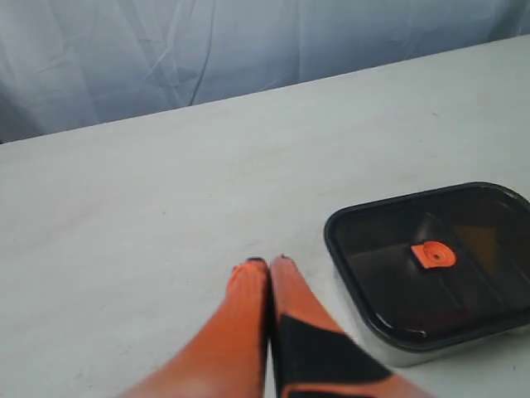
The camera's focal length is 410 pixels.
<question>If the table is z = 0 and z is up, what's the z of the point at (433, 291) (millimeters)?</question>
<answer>16</answer>
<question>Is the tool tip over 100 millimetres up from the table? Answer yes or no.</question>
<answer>yes</answer>
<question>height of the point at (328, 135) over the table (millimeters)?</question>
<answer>0</answer>
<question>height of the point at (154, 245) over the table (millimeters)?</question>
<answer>0</answer>
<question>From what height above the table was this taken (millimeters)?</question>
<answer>367</answer>
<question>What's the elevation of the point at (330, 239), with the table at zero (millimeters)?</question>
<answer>64</answer>
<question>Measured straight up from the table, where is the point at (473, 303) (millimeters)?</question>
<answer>34</answer>
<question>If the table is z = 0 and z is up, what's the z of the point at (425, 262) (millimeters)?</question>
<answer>68</answer>
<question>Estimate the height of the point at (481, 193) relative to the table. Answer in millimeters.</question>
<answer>57</answer>
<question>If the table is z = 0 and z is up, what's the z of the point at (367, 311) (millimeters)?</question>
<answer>65</answer>
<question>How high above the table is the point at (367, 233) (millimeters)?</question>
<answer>32</answer>
